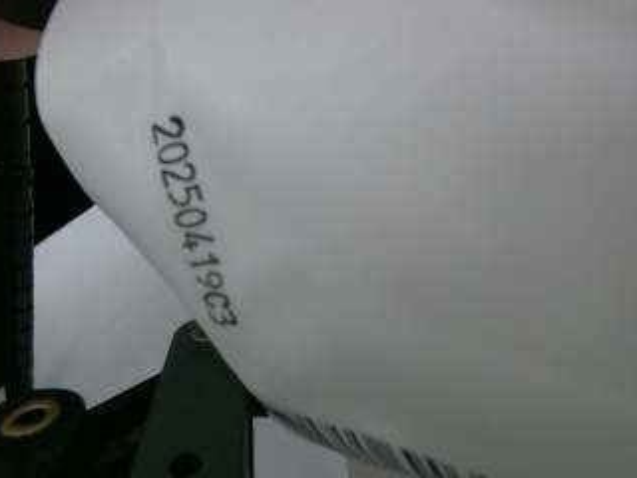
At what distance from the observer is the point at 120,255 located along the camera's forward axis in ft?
0.967

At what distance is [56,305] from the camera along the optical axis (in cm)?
28.6

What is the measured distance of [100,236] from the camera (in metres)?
0.325

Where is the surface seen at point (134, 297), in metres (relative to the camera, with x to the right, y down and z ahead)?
(-0.108, 0.034, 0.256)

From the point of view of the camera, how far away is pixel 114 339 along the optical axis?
23.7cm

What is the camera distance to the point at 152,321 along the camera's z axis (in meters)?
0.234

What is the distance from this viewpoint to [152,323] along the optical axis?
0.234 meters

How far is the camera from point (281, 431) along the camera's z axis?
162 mm

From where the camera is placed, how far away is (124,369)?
0.719 feet

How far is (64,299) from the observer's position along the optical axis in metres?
0.286
